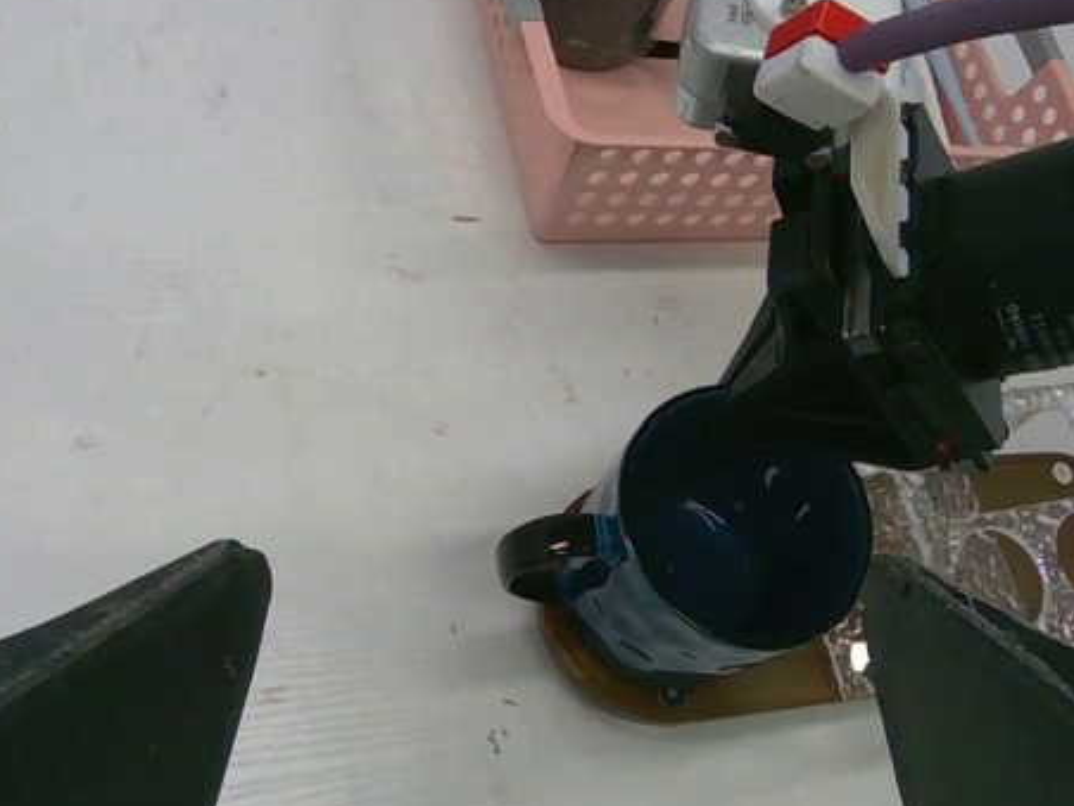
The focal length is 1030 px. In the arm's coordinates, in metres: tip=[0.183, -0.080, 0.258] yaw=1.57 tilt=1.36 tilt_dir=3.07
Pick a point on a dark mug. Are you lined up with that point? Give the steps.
Dark mug: at (702, 569)
Spot straight below the gripper: (368, 798)
Error right in the picture ≈ 0.106 m
Error up in the picture ≈ 0.078 m
Picture right, in the arm's axes = (cos(yaw), sin(yaw)) = (cos(1.57), sin(1.57)) = (0.001, 1.000)
Picture up, in the arm's axes = (-sin(yaw), cos(yaw)) = (-1.000, 0.001)
Move = error right × picture right + error up × picture up = 0.106 × (0.001, 1.000) + 0.078 × (-1.000, 0.001) = (-0.078, 0.106) m
Goal = tip + move = (0.183, -0.080) + (-0.078, 0.106) = (0.105, 0.026) m
Distance to move = √((-0.078)² + 0.106²) = 0.132 m
Lined up (within 0.02 m)? 0.132 ≥ 0.02, so no
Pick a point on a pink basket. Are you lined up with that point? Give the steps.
Pink basket: at (626, 177)
Spot straight below the gripper: (368, 798)
Error right in the picture ≈ 0.076 m
Error up in the picture ≈ 0.252 m
Picture right, in the arm's axes = (cos(yaw), sin(yaw)) = (cos(1.57), sin(1.57)) = (0.001, 1.000)
Picture up, in the arm's axes = (-sin(yaw), cos(yaw)) = (-1.000, 0.001)
Move = error right × picture right + error up × picture up = 0.076 × (0.001, 1.000) + 0.252 × (-1.000, 0.001) = (-0.252, 0.076) m
Goal = tip + move = (0.183, -0.080) + (-0.252, 0.076) = (-0.069, -0.004) m
Distance to move = √((-0.252)² + 0.076²) = 0.263 m
Lined up (within 0.02 m)? 0.263 ≥ 0.02, so no
